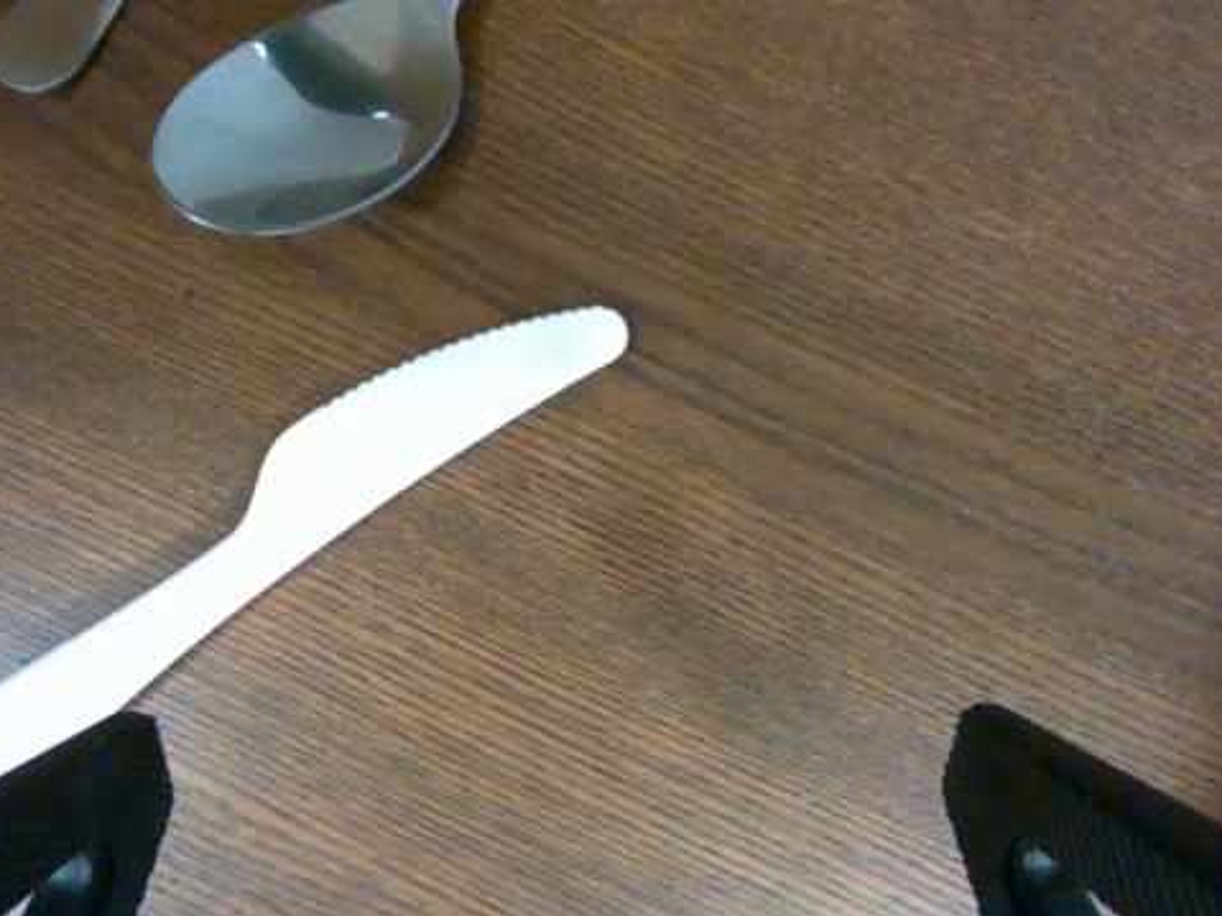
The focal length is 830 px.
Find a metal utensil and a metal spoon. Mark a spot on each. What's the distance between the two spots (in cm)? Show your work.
Metal utensil: pixel (26, 49), depth ≈ 16.6 cm
Metal spoon: pixel (309, 123), depth ≈ 16.1 cm
Gap in the image plane ≈ 6.2 cm
Depth gap = 16.6 - 16.1 = 0.5 cm
Total distance = sqrt(gap in the image plane^2 + depth gap^2) = sqrt(6.2^2 + 0.5^2) = 6.2 cm
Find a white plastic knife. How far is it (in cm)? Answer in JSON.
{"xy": [399, 424], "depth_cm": 16.0}
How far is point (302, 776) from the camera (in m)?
0.158
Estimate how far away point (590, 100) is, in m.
0.165
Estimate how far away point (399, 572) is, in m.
0.160
